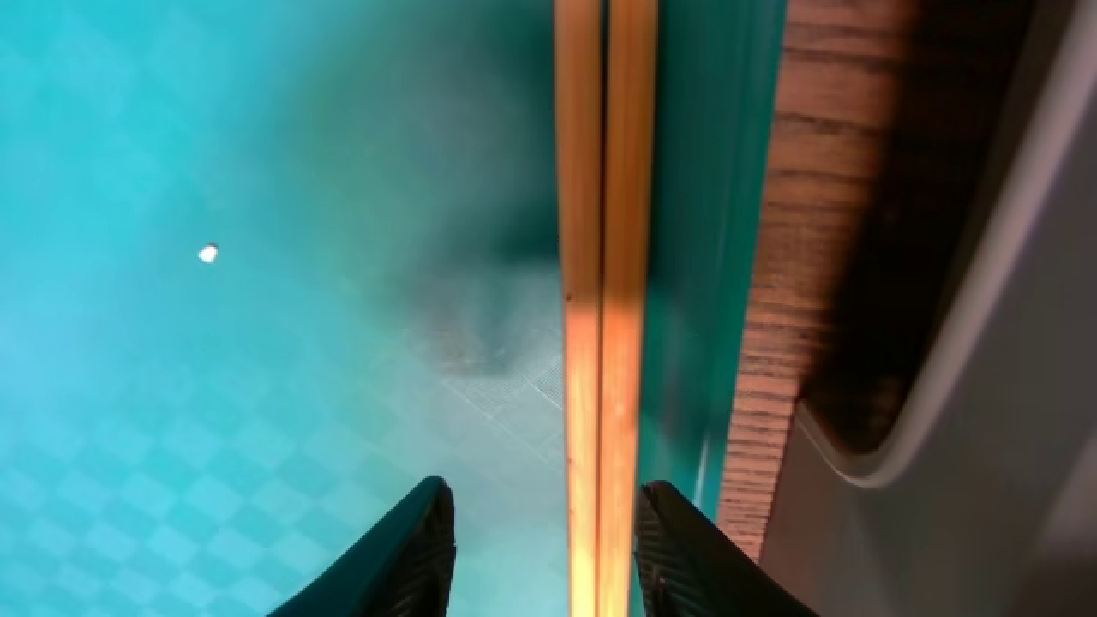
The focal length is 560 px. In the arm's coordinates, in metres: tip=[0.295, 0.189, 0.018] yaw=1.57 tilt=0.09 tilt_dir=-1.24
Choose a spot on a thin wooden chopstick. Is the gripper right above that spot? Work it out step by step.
Thin wooden chopstick: pixel (614, 556)
Spot straight below the gripper: (553, 418)
Offset right in the picture ≈ 0.015 m
Offset up in the picture ≈ -0.035 m
Picture right, in the arm's axes = (cos(yaw), sin(yaw)) = (cos(1.57), sin(1.57)) = (0.001, 1.000)
Picture up, in the arm's axes = (-sin(yaw), cos(yaw)) = (-1.000, 0.001)
Move = offset right × picture right + offset up × picture up = 0.015 × (0.001, 1.000) + (-0.035) × (-1.000, 0.001) = (0.035, 0.015) m
New position = tip + move = (0.295, 0.189) + (0.035, 0.015) = (0.330, 0.204) m
Distance to move = √(0.035² + 0.015²) = 0.038 m
Lined up (within 0.02 m)? 0.038 ≥ 0.02, so no
